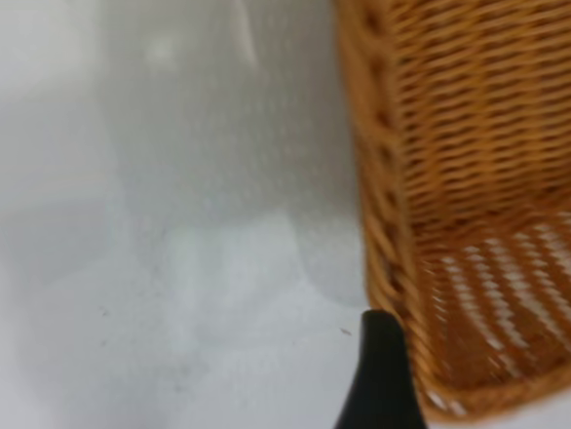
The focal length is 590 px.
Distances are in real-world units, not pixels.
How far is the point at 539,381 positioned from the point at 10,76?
0.219 m

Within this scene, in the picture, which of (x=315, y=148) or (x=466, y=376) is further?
(x=315, y=148)

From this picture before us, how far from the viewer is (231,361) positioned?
11.27 inches

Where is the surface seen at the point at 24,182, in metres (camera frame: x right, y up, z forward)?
(-0.100, 0.012, 0.234)

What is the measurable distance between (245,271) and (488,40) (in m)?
0.141

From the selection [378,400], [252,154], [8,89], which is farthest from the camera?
[252,154]

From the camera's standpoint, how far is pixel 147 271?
10.20 inches

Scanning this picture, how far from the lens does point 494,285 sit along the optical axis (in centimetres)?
24.8

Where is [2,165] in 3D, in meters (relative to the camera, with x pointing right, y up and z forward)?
(-0.106, 0.019, 0.229)

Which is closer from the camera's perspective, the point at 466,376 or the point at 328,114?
the point at 466,376

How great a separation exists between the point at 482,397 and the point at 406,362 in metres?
0.130

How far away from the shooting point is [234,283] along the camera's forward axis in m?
0.271

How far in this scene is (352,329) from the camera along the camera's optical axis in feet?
0.970

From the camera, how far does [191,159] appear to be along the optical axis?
0.245m

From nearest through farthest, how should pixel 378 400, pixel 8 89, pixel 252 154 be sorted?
pixel 378 400 < pixel 8 89 < pixel 252 154

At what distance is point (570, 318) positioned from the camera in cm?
22.8

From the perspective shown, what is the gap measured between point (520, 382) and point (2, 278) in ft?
0.671

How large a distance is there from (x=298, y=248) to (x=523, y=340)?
0.332 feet

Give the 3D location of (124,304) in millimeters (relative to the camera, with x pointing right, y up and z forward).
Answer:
(-70, -39, 263)

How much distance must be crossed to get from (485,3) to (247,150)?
10.9cm

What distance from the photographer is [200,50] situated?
229mm

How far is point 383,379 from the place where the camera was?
98 mm

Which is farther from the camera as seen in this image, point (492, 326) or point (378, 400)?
point (492, 326)
